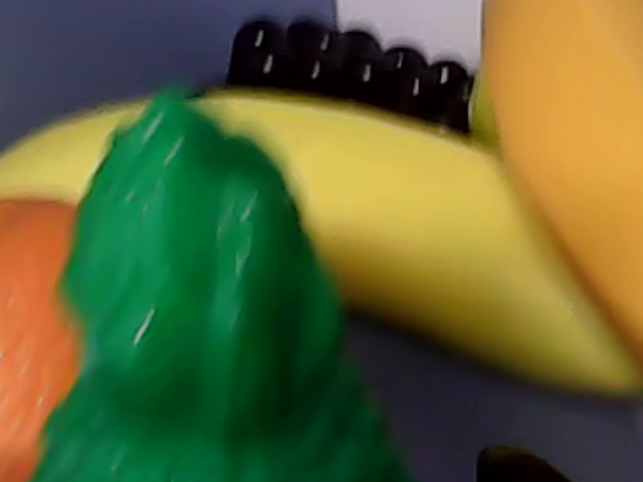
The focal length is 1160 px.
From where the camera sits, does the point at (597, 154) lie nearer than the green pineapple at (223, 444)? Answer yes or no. No.
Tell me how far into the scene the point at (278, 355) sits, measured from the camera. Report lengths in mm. 101 mm.
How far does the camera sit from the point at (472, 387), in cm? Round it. 20 cm.
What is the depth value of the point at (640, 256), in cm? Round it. 15 cm.
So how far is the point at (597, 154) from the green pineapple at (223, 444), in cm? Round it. 8 cm.
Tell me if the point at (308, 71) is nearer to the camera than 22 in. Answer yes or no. Yes.
